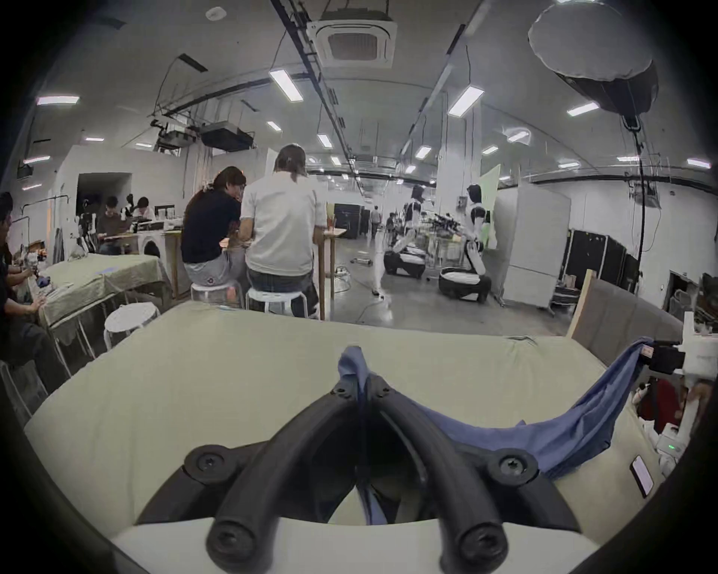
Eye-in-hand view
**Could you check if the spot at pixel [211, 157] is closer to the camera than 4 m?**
no

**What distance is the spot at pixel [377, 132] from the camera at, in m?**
Somewhere near 5.92 m.

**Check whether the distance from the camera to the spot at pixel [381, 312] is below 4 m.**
yes

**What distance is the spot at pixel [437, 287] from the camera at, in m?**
I'd estimate 3.06 m.

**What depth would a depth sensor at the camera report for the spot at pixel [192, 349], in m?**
Approximately 0.49 m.

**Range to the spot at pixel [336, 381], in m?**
0.50 m, roughly.

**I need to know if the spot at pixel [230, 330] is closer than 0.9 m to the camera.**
yes

